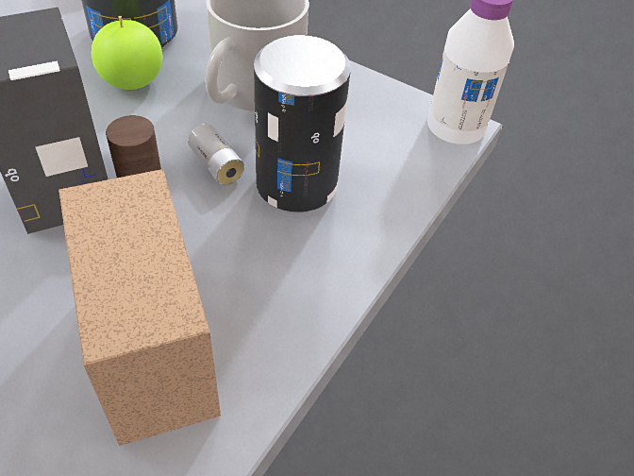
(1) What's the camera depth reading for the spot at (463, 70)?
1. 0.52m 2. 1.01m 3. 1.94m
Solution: 1
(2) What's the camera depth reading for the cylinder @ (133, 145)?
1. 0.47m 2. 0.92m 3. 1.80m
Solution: 1
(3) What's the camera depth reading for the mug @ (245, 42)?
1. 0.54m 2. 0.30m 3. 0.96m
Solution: 1
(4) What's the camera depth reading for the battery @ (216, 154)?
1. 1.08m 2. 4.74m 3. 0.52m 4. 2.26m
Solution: 3
